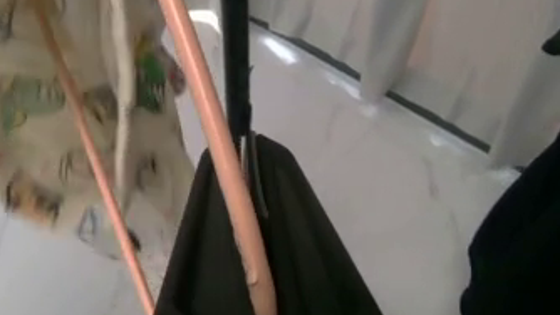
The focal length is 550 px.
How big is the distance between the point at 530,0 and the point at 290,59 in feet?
2.358

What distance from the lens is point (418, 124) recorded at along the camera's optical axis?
161.0 cm

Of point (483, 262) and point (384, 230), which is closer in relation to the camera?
point (483, 262)

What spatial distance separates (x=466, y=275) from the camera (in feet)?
4.366

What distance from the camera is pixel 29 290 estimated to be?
1222 millimetres

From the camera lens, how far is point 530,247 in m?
0.729

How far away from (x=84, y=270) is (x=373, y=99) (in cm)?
94.0

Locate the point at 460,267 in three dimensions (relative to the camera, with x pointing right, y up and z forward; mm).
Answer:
(415, -259, 1340)

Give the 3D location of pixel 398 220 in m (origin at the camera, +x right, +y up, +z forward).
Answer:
(0.289, -0.159, 1.415)

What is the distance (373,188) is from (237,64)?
2.428ft

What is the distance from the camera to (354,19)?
1.613 metres

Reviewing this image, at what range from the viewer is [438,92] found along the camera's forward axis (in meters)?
1.577

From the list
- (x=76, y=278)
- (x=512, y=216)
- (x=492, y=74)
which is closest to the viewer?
(x=512, y=216)

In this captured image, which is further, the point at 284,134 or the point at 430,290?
the point at 284,134

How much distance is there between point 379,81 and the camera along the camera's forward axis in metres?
1.594

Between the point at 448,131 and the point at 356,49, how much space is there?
0.354 meters

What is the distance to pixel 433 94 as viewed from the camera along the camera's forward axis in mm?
1589

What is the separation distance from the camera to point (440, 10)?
4.755 ft

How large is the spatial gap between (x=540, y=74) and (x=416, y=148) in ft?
1.194

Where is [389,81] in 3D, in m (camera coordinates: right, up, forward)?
(0.302, 0.215, 1.599)

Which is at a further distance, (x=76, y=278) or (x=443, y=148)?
(x=443, y=148)

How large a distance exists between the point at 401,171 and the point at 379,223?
180 millimetres

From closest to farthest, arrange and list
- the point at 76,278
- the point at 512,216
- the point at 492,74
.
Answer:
the point at 512,216 < the point at 76,278 < the point at 492,74
